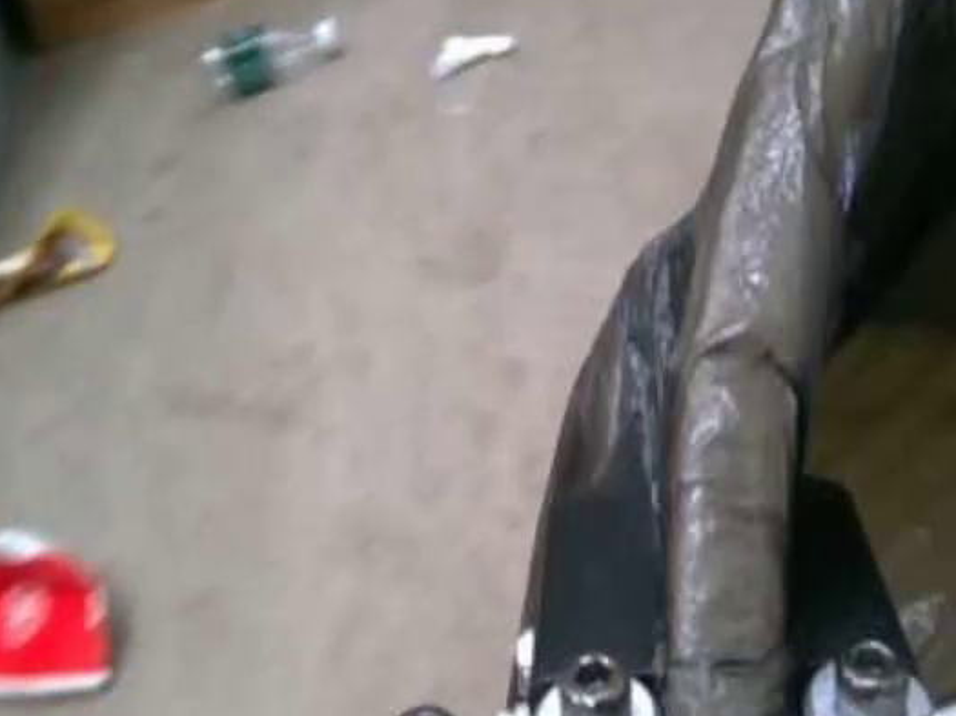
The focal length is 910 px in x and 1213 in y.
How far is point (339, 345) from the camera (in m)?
0.883
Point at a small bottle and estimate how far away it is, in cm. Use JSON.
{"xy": [254, 59], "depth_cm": 120.0}
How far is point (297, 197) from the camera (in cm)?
105.6
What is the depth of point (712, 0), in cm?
119.4
